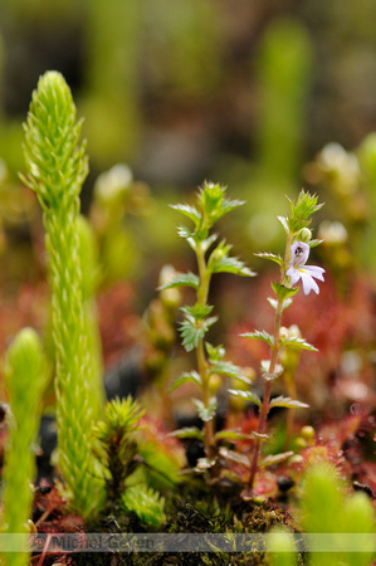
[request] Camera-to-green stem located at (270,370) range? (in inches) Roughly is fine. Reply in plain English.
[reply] That's 4 inches.
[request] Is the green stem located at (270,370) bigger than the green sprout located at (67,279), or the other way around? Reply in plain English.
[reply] the green sprout
